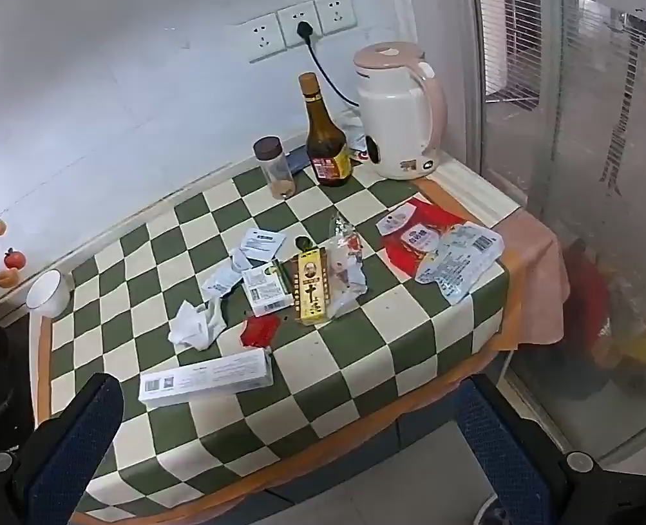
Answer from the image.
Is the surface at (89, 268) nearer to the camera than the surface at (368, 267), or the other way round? That's the surface at (368, 267).
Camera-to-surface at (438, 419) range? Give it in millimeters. It's 1011mm away.
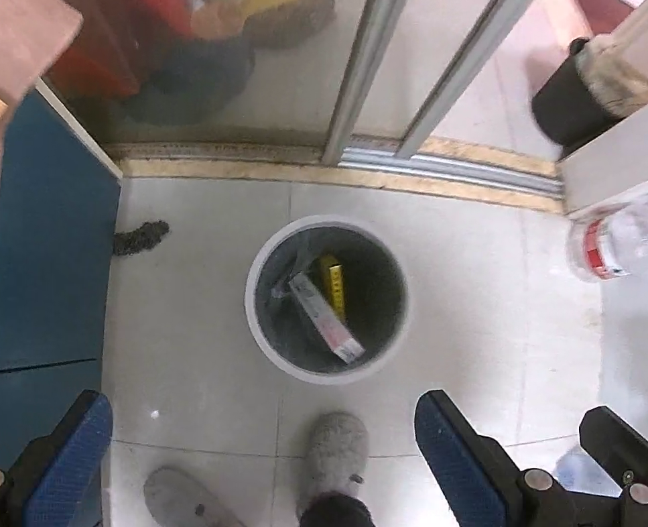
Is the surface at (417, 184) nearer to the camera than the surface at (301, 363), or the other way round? That's the surface at (301, 363).
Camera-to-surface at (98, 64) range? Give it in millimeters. It's 539mm away.
